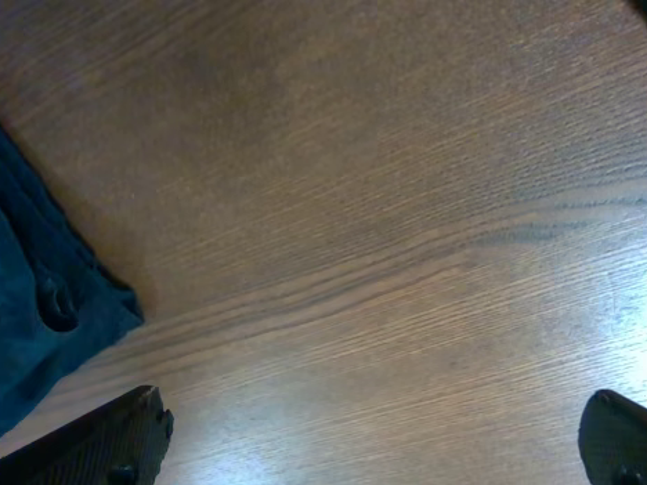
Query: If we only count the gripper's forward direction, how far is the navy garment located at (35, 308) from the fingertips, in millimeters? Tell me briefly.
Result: 174 millimeters from the fingertips.
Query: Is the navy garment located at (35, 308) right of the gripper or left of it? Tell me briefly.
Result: Left, I think.
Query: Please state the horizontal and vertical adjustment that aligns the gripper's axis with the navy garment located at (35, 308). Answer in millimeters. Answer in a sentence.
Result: The gripper should go 222 millimeters to the left and 86 millimeters down.
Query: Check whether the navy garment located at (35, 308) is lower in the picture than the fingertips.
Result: No.
